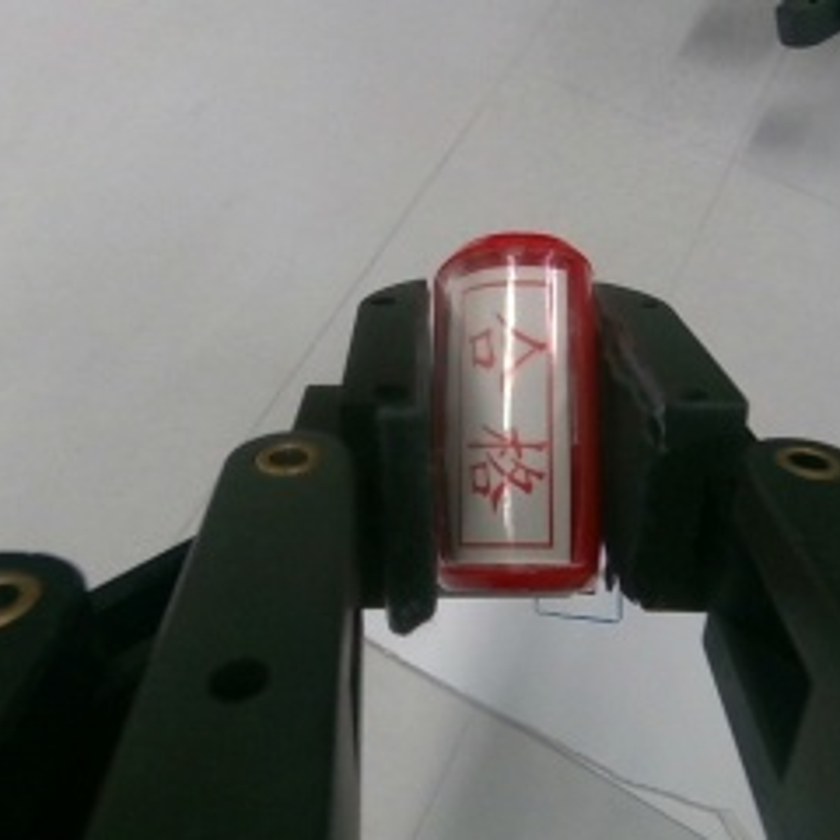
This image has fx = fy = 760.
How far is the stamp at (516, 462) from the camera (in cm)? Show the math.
Physical size ~ 4.7 cm
Edge pixels: (516, 236), (516, 593)
Apparent size = 593 - 236 = 357 px
Distance = focal length * physical size / apparent size = 760 * 4.7 / 357 = 10.0 cm
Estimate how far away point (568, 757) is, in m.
0.19
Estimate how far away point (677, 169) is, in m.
0.28
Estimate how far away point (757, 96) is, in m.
0.30
